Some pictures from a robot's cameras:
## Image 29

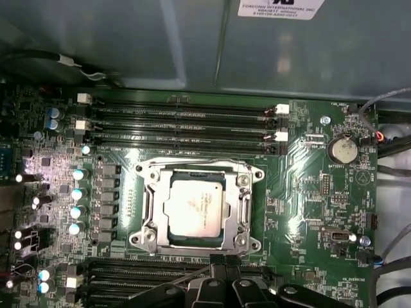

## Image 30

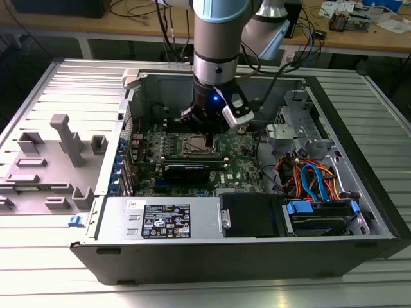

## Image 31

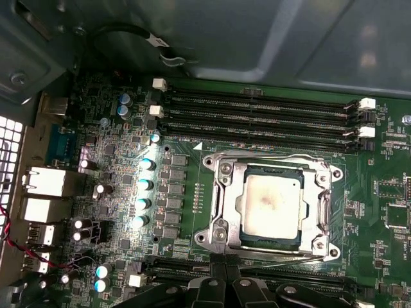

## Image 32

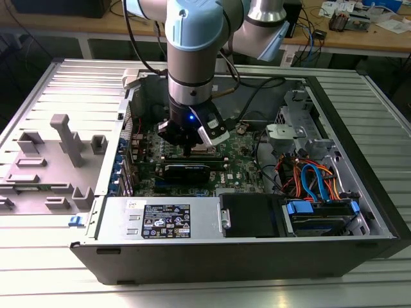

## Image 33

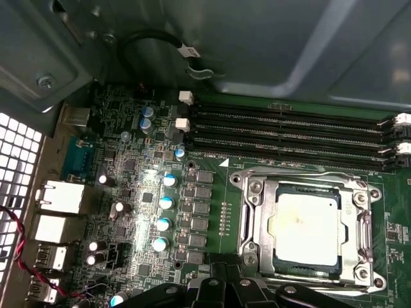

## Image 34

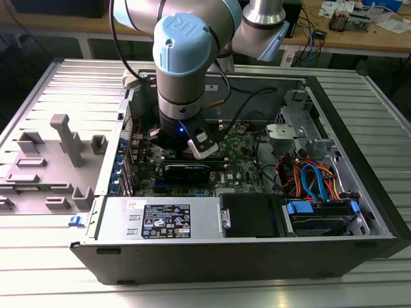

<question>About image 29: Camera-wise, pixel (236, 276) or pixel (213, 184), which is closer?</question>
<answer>pixel (236, 276)</answer>
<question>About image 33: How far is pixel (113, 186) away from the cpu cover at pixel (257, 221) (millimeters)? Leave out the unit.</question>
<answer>100</answer>
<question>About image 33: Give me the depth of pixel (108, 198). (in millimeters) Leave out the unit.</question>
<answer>173</answer>
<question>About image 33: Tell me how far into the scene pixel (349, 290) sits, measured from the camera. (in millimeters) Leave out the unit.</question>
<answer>155</answer>
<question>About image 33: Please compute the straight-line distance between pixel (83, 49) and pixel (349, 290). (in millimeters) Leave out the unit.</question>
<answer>206</answer>
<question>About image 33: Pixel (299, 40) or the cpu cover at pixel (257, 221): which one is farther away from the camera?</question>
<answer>cpu cover at pixel (257, 221)</answer>
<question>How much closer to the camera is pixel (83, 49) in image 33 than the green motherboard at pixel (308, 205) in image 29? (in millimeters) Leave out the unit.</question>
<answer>74</answer>
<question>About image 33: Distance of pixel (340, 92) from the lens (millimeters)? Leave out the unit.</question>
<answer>174</answer>
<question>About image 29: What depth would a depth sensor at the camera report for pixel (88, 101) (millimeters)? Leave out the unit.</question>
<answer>187</answer>
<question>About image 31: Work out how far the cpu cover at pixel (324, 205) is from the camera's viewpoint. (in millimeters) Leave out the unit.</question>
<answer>177</answer>
